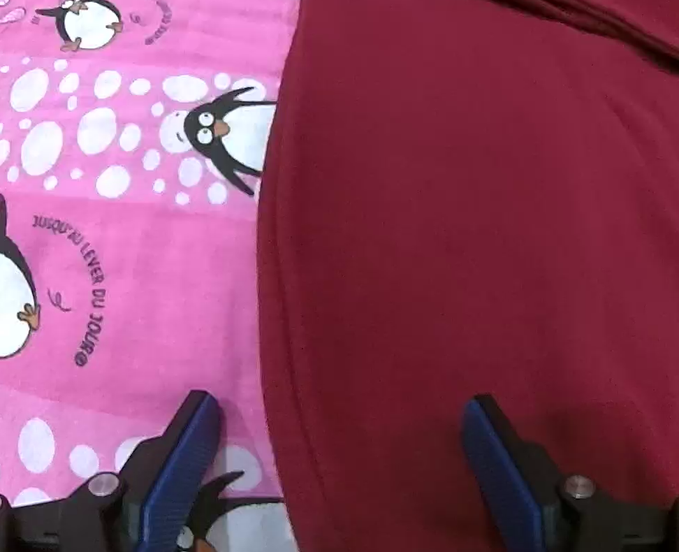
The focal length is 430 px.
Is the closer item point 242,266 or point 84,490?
point 84,490

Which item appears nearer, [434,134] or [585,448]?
[585,448]

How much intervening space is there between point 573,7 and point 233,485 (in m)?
0.34

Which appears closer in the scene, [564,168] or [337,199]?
[337,199]

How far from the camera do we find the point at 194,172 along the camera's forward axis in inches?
5.64

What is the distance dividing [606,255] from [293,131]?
0.453 ft

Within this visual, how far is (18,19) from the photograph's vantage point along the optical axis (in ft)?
0.46

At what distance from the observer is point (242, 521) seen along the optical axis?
0.10 m

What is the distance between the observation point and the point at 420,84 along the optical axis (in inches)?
6.79

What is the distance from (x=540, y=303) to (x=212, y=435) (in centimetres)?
11.8

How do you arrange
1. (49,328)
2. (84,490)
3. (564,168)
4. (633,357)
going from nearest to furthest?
1. (84,490)
2. (49,328)
3. (633,357)
4. (564,168)

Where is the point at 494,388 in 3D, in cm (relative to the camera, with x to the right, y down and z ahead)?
(5.1, 3.6, 12.9)

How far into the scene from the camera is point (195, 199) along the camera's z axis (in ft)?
0.46

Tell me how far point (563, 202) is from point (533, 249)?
1.31 inches

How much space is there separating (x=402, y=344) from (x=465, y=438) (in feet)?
0.11

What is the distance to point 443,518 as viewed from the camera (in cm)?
10.9

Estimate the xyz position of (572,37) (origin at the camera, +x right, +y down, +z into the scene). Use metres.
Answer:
(0.157, -0.162, 0.224)

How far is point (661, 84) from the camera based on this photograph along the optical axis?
229 mm

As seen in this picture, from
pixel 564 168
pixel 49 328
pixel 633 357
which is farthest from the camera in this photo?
pixel 564 168

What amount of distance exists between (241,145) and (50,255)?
7.9 cm

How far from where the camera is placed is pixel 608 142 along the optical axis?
0.19 m

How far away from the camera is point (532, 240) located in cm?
15.3

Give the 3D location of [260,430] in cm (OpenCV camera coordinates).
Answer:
(-2.3, 4.5, 11.8)
